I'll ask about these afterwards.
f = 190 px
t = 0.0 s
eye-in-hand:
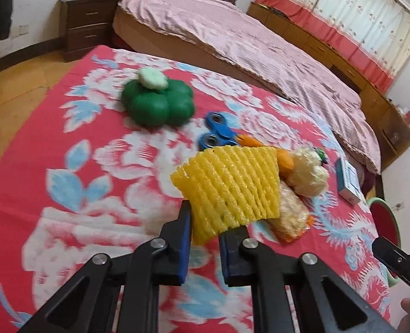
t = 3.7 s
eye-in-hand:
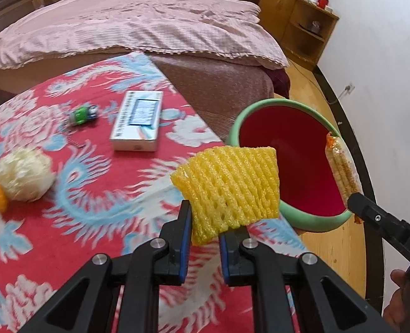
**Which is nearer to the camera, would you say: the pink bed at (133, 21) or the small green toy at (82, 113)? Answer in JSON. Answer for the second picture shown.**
{"answer": "small green toy"}

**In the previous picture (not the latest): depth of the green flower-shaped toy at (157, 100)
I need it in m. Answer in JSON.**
{"answer_m": 0.197}

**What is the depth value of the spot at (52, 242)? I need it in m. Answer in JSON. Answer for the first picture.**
{"answer_m": 0.106}

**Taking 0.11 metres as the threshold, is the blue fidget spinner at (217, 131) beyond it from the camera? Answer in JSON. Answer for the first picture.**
{"answer": true}

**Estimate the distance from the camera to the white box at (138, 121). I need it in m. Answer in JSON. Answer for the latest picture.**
{"answer_m": 0.200}

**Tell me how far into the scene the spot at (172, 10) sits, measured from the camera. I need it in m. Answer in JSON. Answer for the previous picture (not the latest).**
{"answer_m": 0.901}

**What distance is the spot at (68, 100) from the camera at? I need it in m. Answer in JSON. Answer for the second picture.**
{"answer_m": 0.232}

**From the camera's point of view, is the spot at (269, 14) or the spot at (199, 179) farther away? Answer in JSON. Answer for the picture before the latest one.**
{"answer": "spot at (269, 14)"}

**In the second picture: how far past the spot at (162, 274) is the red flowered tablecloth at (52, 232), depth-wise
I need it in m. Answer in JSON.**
{"answer_m": 0.068}

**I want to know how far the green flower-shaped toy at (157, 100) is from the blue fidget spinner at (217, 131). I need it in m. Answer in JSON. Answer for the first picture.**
{"answer_m": 0.079}

